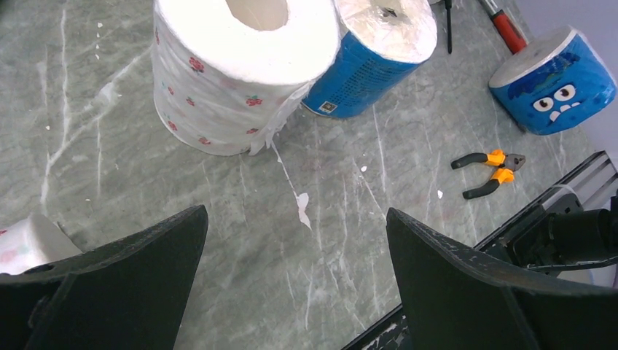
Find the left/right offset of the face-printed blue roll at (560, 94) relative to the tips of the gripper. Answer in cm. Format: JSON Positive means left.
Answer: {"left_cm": -32.8}
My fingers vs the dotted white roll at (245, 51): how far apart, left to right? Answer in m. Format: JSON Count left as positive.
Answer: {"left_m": 0.028}
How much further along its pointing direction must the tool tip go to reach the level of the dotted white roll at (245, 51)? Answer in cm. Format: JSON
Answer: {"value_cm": 7.7}
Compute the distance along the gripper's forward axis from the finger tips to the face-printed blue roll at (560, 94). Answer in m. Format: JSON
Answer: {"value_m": 0.257}
